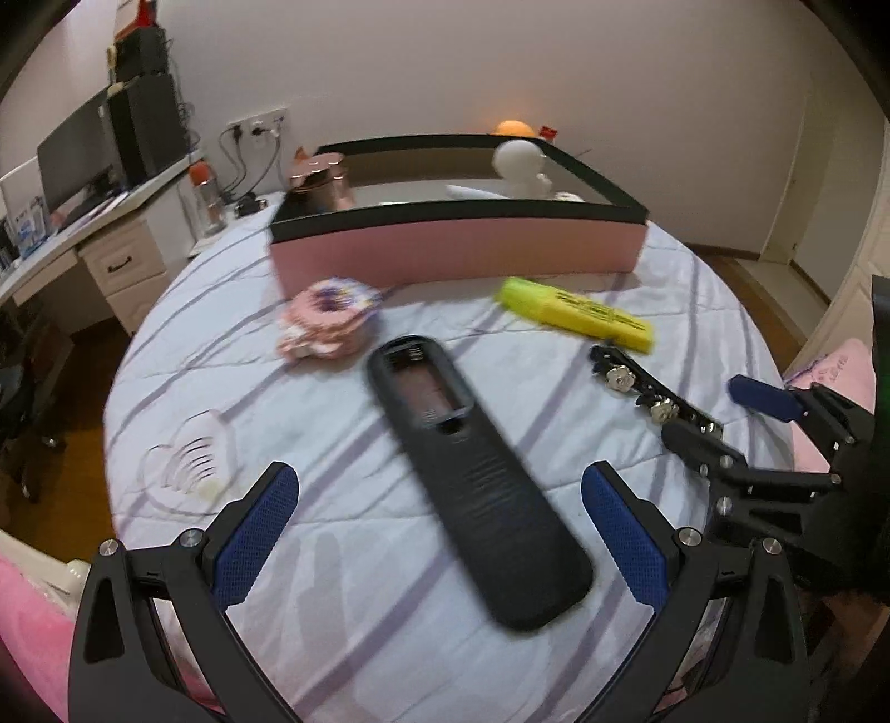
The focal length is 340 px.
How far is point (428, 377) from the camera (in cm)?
16.6
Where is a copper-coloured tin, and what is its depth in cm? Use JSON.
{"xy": [320, 181], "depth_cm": 22.2}
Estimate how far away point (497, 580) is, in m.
0.101
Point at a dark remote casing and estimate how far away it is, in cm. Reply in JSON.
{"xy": [473, 484], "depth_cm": 12.6}
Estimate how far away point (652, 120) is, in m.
1.098
